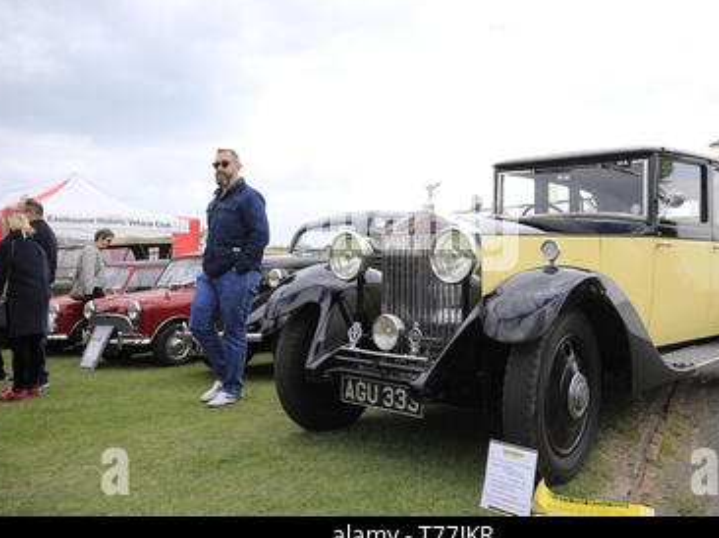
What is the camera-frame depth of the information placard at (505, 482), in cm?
231.0
